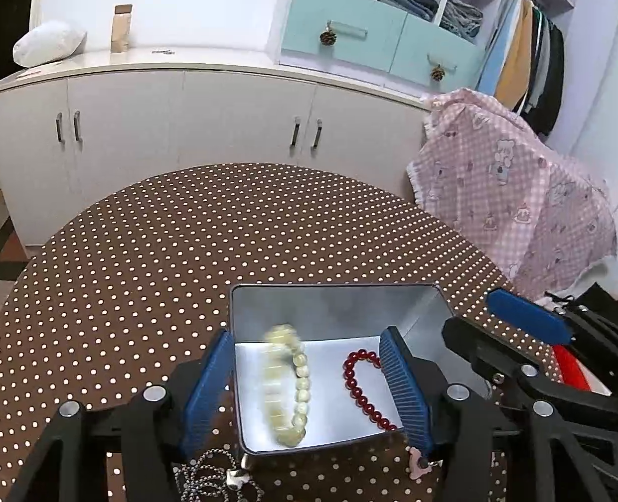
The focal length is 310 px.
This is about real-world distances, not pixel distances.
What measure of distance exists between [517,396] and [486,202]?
853 millimetres

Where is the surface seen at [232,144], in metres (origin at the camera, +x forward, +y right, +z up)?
(0.861, -0.225, 0.317)

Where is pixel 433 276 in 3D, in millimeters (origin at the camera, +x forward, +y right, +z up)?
(319, 137, -27)

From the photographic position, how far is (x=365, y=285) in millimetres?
187

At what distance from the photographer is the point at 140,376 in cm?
17.0

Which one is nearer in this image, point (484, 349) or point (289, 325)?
point (484, 349)

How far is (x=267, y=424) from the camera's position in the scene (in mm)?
166

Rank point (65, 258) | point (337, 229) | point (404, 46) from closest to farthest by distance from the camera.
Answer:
point (65, 258) → point (337, 229) → point (404, 46)

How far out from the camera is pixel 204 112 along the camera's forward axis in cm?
77.3

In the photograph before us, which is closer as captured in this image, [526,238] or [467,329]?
[467,329]

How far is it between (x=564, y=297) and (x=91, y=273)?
1.335 meters

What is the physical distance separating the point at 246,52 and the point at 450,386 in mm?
1239

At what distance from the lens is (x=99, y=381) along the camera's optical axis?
0.156 metres

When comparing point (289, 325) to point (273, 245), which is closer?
point (289, 325)

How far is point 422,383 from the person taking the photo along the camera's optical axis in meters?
0.079

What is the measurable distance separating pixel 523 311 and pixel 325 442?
14.3cm

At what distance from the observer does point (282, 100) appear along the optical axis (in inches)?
31.69

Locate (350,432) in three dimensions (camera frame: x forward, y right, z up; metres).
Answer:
(0.175, 0.027, -0.118)

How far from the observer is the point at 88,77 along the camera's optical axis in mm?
596

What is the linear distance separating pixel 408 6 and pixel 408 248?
2.987 ft

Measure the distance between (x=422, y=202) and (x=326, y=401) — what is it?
3.336 feet

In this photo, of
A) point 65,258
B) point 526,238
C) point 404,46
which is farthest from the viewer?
point 404,46

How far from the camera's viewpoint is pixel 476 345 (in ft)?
0.378
